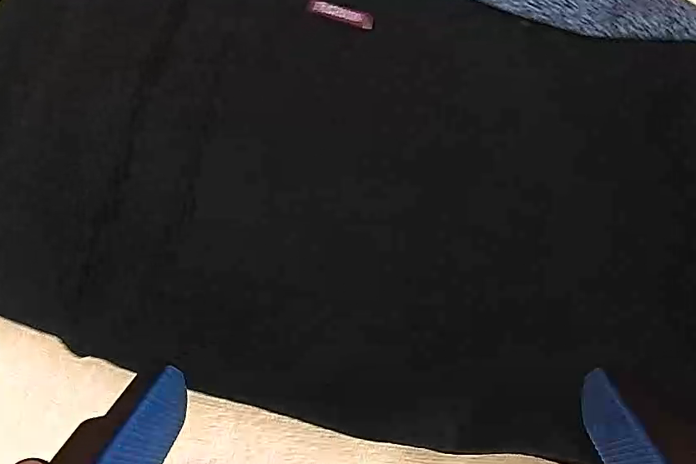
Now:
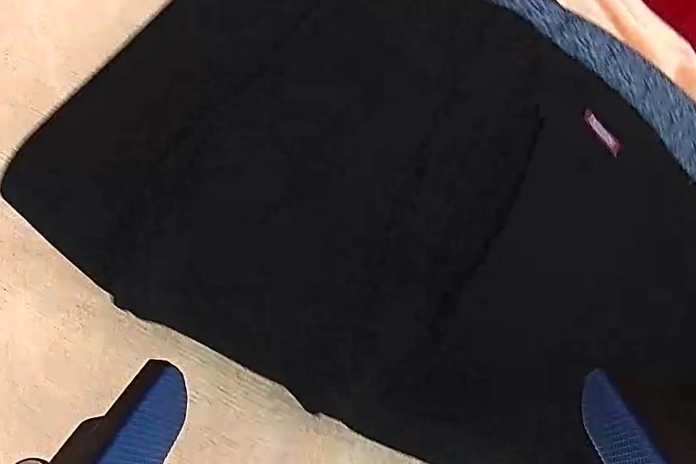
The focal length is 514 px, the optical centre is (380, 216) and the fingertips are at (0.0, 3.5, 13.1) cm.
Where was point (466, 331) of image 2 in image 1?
[211, 253]
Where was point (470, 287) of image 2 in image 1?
[193, 212]
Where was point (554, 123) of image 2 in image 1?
[268, 27]
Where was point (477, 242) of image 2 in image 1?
[195, 169]
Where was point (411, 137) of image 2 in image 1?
[123, 102]
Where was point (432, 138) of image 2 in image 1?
[148, 98]
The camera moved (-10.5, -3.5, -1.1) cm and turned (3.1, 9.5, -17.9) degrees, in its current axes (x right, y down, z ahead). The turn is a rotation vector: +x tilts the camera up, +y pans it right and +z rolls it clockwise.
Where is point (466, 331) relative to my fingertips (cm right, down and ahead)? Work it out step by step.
In image 1: (211, 253)
Lens distortion: small
Corrected for the turn = (211, 253) rotated by (-3.1, -9.5, 17.9) degrees = (103, 213)
Shift in x = 103 - 466 = -363 px
Pixels from centre = 103 - 380 = -277 px
Depth = (focal length * move right - pixels from centre * move ahead) / shift = (514 * (-10.5) - (-277) * (-1.1)) / (-363) = (-5397 - 304.7) / (-363) = -5701.7 / (-363) = 15.7 cm
Right of the camera = (x - centre x) * depth / focal length = (466 - 380) * 15.7 / 514 = 2.6 cm
Down from the camera = (y - centre y) * depth / focal length = (331 - 216) * 15.7 / 514 = 3.5 cm
From the fingertips = (right, down, depth) - fingertips = (2.6, 3.5, 15.7) - (0.0, 3.5, 13.1) = (2.6, 0.0, 2.6) cm
If I closed now, would that point be between the fingertips? no
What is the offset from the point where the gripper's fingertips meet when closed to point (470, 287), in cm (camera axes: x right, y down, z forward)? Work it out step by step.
In image 1: (193, 212)
Lens distortion: small
Corrected for the turn = (193, 212) rotated by (-3.1, -9.5, 17.9) degrees = (98, 165)
Shift in x = 98 - 470 = -372 px
Pixels from centre = 98 - 380 = -282 px
Depth = (focal length * move right - pixels from centre * move ahead) / shift = (514 * (-10.5) - (-282) * (-1.1)) / (-372) = (-5397 - 310.2) / (-372) = -5707.2 / (-372) = 15.3 cm
Right of the camera = (x - centre x) * depth / focal length = (470 - 380) * 15.3 / 514 = 2.7 cm
Down from the camera = (y - centre y) * depth / focal length = (287 - 216) * 15.3 / 514 = 2.1 cm
From the fingertips = (right, down, depth) - fingertips = (2.7, 2.1, 15.3) - (0.0, 3.5, 13.1) = (2.7, -1.4, 2.2) cm
If I closed now, would that point be between the fingertips? no
